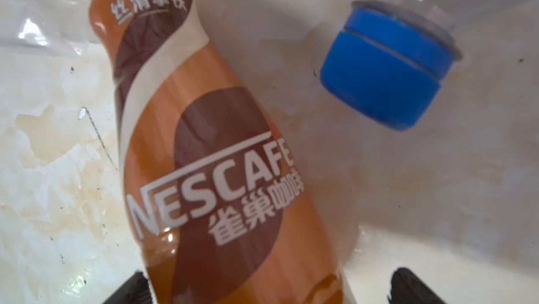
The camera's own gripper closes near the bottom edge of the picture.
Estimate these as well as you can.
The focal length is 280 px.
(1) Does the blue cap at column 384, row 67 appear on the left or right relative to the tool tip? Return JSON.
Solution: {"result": "right"}
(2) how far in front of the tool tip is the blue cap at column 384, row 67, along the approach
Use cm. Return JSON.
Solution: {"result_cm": 0.7}
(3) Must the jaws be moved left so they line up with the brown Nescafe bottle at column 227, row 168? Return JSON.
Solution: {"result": true}
